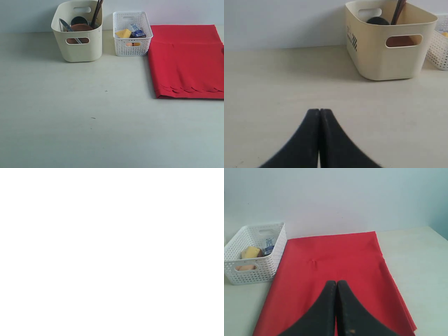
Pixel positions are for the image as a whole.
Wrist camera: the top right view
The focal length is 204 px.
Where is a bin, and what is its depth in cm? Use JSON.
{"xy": [387, 62], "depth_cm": 46.5}
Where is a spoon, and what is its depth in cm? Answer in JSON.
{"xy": [400, 7], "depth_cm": 59.1}
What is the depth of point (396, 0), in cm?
62.4
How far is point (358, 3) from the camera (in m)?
0.63
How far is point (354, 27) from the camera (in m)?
0.51
